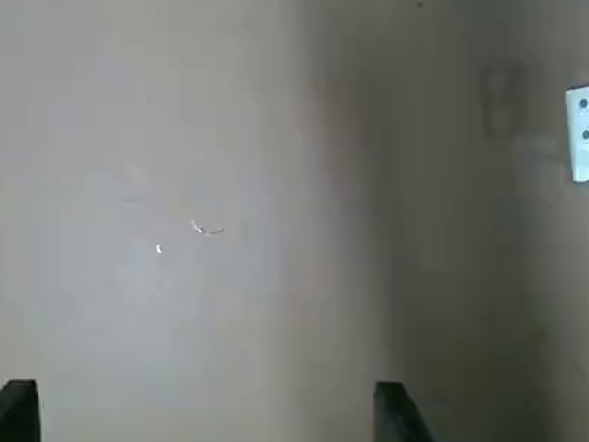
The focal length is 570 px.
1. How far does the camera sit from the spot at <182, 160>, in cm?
I'd say 60.7 cm.
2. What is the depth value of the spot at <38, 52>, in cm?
Depth: 57.1 cm.
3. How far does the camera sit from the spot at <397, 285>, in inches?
I'd estimate 25.8 in.
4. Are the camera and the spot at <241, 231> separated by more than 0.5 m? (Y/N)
Y
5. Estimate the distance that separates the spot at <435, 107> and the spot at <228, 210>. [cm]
~24.8 cm
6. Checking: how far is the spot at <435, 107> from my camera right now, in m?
Depth: 0.622 m.
